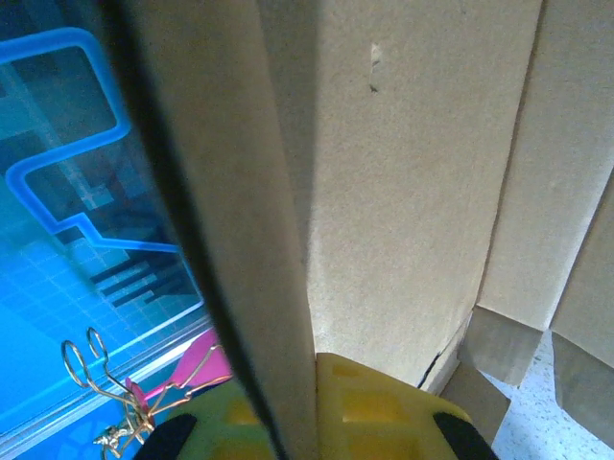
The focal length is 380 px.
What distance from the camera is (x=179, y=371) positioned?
0.540 meters

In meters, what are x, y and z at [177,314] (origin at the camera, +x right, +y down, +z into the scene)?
(-0.283, 0.174, 0.806)

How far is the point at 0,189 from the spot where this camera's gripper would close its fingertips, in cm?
47.8

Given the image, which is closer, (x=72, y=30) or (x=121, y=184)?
(x=72, y=30)

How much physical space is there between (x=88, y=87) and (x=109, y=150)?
0.083m

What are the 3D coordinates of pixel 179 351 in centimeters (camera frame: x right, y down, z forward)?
(-28.8, 26.4, 83.9)

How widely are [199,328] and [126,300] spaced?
22.9cm

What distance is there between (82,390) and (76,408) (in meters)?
0.035

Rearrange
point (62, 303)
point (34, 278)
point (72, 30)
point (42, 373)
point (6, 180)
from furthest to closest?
point (42, 373) → point (62, 303) → point (34, 278) → point (6, 180) → point (72, 30)

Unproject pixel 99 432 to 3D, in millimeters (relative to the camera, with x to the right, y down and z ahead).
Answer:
(-427, 407, 759)

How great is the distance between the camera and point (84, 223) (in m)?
0.509

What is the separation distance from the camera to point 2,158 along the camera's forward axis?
0.393m

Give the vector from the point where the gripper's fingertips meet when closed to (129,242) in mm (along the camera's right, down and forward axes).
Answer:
(-280, -20, 488)

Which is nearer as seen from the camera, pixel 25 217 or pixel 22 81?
pixel 22 81

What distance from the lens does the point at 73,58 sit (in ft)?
1.202

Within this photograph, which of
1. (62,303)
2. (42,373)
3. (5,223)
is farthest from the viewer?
(42,373)

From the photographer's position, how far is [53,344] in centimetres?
64.0

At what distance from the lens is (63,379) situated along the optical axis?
0.725 m

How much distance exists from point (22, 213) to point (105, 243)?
4.78 inches

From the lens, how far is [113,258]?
585 mm

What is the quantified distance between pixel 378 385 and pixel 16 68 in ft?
1.431

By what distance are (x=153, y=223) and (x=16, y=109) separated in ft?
0.797

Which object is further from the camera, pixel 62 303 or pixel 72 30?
pixel 62 303

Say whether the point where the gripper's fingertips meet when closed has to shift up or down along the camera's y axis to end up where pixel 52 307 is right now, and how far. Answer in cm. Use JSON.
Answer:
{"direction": "down", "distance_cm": 8.0}

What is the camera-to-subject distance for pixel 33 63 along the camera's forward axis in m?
0.351

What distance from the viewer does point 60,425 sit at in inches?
29.61
